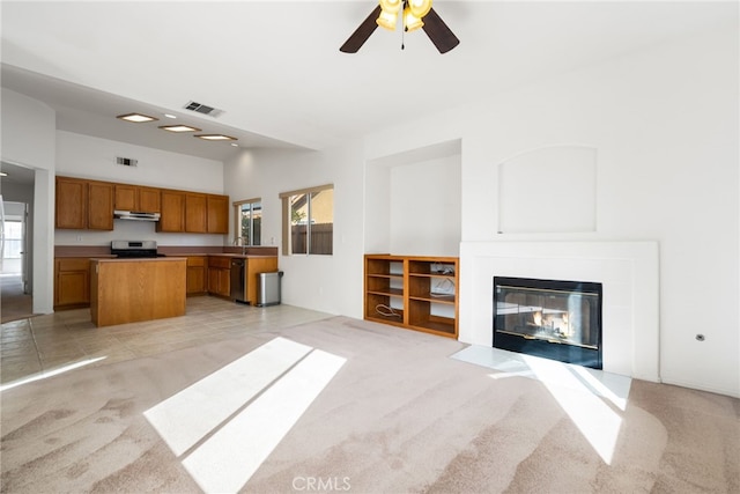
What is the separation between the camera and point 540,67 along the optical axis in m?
3.22

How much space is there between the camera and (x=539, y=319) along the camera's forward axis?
139 inches

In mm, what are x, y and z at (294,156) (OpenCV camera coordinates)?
(-1423, -1695, 6418)

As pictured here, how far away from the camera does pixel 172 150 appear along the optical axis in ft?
24.5

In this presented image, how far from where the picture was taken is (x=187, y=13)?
2504mm

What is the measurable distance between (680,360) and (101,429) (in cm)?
419

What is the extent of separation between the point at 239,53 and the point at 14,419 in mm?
3119

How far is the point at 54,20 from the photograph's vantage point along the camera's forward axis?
2602 millimetres

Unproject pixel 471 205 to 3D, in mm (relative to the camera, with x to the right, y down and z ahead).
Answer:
(1183, -487, 3992)

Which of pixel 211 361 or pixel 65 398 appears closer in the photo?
pixel 65 398

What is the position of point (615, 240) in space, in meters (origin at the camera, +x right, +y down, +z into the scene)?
(2.20, -0.06, 3.06)

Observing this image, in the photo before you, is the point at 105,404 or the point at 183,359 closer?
the point at 105,404

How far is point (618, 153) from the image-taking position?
3049mm

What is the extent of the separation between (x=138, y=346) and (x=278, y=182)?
394cm

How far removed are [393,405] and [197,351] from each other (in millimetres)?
2263

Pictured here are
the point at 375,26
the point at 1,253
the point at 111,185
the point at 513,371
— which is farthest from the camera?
the point at 111,185

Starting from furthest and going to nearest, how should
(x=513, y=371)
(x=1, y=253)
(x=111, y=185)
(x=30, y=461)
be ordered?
(x=111, y=185) → (x=1, y=253) → (x=513, y=371) → (x=30, y=461)

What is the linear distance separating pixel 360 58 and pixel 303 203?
361 centimetres

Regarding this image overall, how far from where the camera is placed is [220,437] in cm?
197

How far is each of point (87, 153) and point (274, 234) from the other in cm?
380

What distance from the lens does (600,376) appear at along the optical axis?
9.68 ft

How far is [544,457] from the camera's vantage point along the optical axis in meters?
1.81

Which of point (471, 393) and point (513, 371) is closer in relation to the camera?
point (471, 393)
